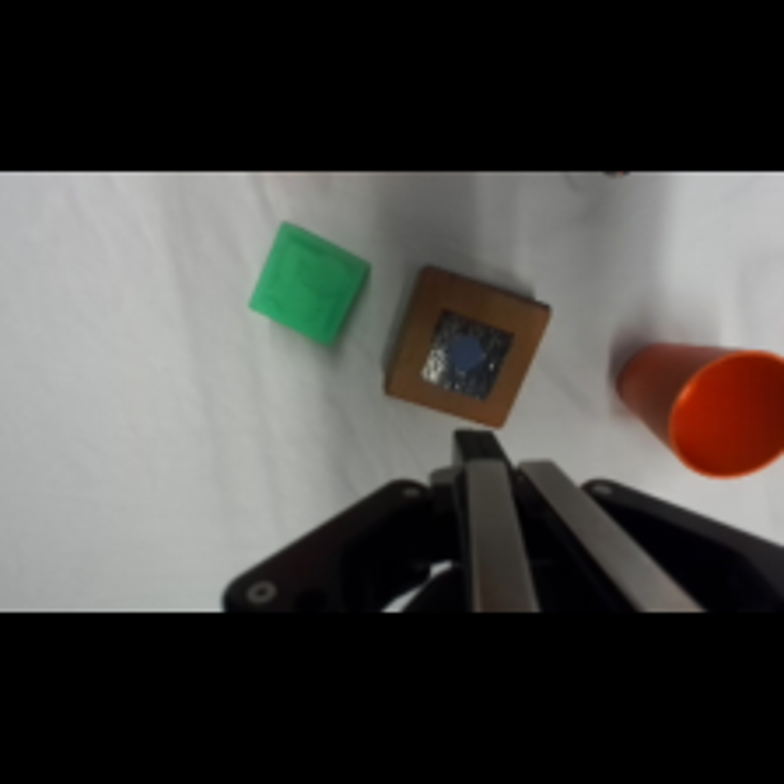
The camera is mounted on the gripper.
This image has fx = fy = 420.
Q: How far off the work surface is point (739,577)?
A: Its height is 24.8 centimeters.
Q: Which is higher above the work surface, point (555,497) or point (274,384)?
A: It's point (555,497).
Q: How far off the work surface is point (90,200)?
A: Its height is 0.0 centimeters.
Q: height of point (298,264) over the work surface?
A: Its height is 5.2 centimeters.
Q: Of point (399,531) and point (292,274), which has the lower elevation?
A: Point (292,274) is lower.
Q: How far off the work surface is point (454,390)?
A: It's 3.6 centimeters up.
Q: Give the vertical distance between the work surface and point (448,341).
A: It's 3.7 centimeters up.
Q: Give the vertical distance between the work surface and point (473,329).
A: Its height is 3.8 centimeters.
